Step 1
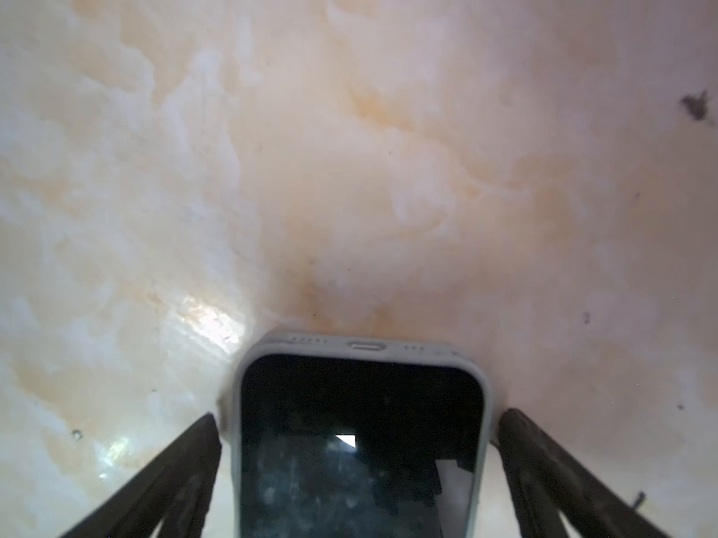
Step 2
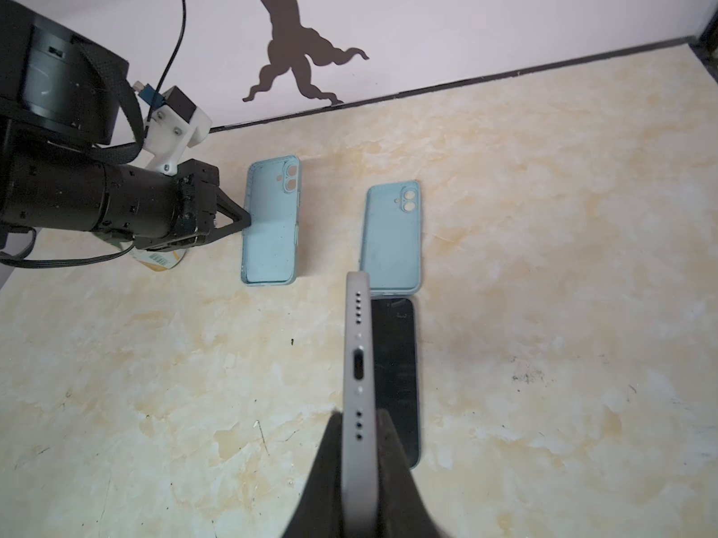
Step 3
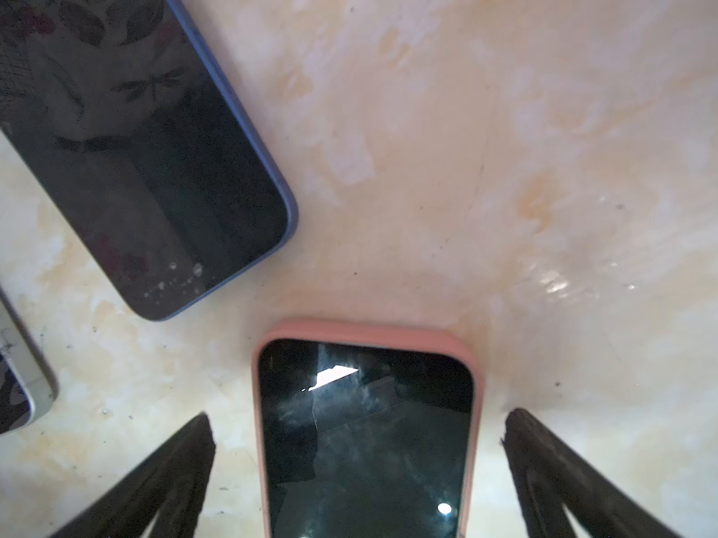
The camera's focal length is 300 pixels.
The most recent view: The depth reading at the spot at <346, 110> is 85 millimetres.
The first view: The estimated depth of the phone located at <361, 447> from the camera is 92 millimetres.
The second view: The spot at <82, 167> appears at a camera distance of 223 millimetres.
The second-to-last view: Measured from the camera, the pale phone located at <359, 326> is 94 millimetres away.
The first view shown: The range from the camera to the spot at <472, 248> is 87 millimetres.
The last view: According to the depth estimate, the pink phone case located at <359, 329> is 100 millimetres from the camera.
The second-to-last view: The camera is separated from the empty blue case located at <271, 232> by 363 millimetres.
